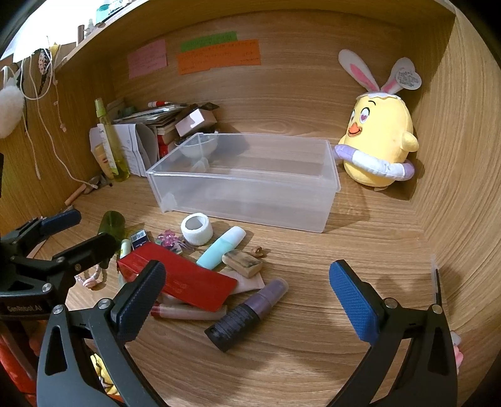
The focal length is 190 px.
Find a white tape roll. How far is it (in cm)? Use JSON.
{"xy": [196, 229], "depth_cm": 25.2}
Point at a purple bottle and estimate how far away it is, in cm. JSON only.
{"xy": [247, 315], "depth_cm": 14.5}
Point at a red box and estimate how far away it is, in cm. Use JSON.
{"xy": [185, 282], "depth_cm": 17.0}
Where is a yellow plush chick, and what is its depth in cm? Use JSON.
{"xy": [379, 141], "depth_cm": 23.3}
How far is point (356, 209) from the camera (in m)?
0.271
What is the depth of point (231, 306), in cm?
17.6
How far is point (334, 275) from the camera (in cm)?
10.0
